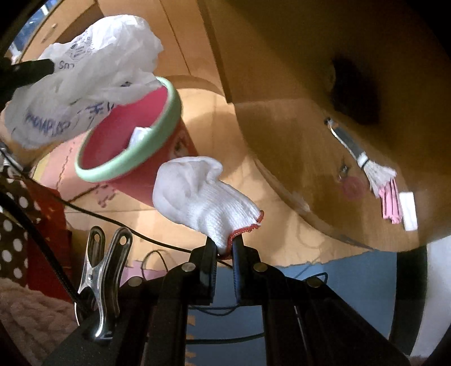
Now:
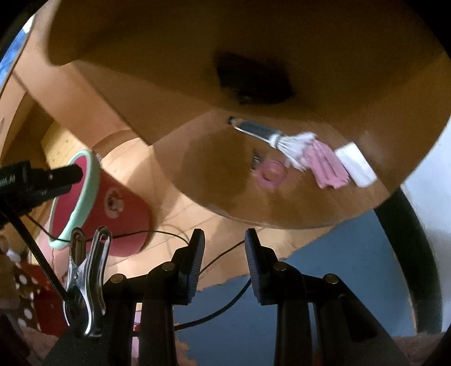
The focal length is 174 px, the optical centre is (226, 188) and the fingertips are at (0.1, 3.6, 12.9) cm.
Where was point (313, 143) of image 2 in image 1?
[391, 179]
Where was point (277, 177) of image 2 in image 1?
[357, 194]
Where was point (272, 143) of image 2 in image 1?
[360, 162]
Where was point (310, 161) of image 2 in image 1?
[384, 193]
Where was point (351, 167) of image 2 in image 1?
[405, 211]
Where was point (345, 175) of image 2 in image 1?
[401, 216]
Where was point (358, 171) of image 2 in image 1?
[409, 217]
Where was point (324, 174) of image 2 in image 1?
[391, 209]
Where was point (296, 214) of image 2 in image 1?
[361, 231]
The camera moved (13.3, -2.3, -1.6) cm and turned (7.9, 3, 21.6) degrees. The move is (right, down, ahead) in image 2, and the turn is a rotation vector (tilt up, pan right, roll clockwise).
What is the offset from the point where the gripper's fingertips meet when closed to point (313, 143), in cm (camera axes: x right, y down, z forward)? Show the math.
Match in image 1: (391, 179)
Lens distortion: too large to triangulate
Estimated depth ≈ 24.5 cm
Right of the camera ≈ 13.8 cm
Down from the camera ≈ -7.3 cm
From the fingertips = (right, down, depth) − fingertips = (13.8, -7.3, 24.5) − (0.1, 3.6, 12.9) = (13.7, -10.9, 11.6) cm
Would the fingertips close on that exact spot? no
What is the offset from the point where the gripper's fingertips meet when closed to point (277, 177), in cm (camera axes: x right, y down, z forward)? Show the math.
Match in image 1: (357, 194)
Lens distortion: too large to triangulate
Estimated depth ≈ 28.7 cm
Right of the camera ≈ 8.7 cm
Down from the camera ≈ -1.9 cm
From the fingertips = (right, down, depth) − fingertips = (8.7, -1.9, 28.7) − (0.1, 3.6, 12.9) = (8.6, -5.5, 15.8) cm
Would the fingertips close on that exact spot? no
